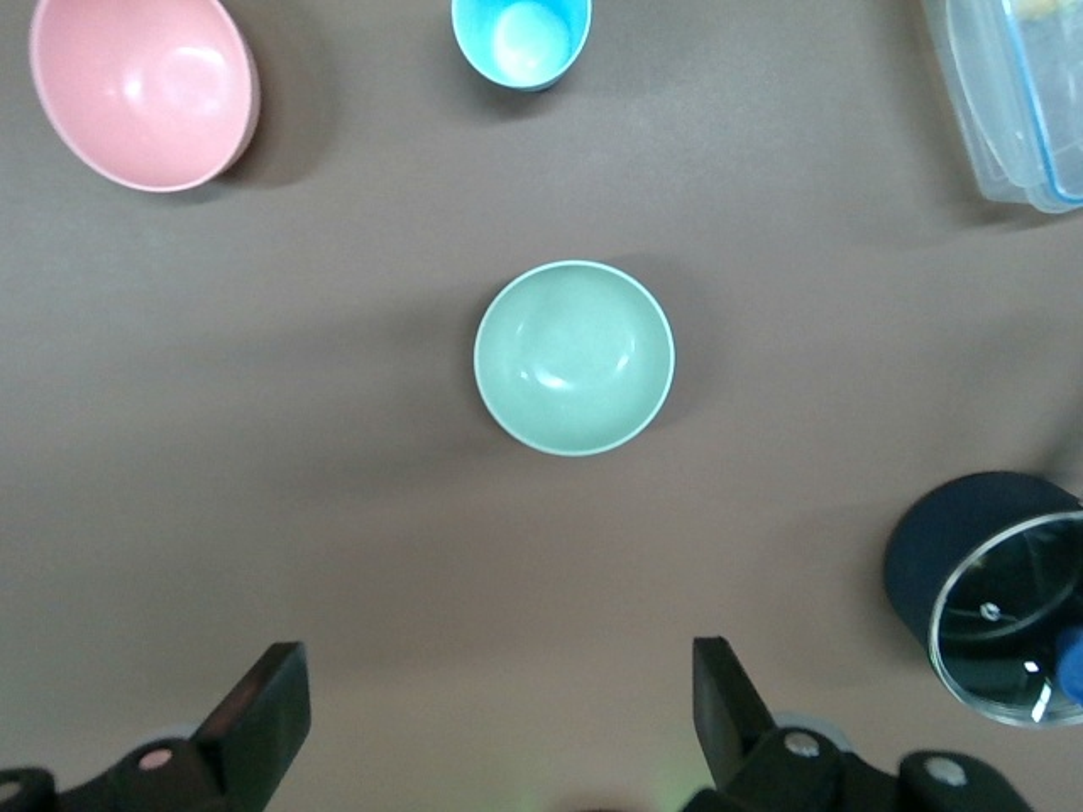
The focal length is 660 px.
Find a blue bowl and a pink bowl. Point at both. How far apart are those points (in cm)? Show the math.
Blue bowl: at (520, 43), depth ≈ 42.8 cm
Pink bowl: at (148, 83), depth ≈ 43.7 cm
Gap in the image plane ≈ 25.2 cm
Depth gap = 43.7 - 42.8 = 0.9 cm
Total distance = sqrt(gap in the image plane^2 + depth gap^2) = sqrt(25.2^2 + 0.9^2) = 25.2 cm
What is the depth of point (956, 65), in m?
0.388
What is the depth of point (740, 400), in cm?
49.7
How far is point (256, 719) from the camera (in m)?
0.123
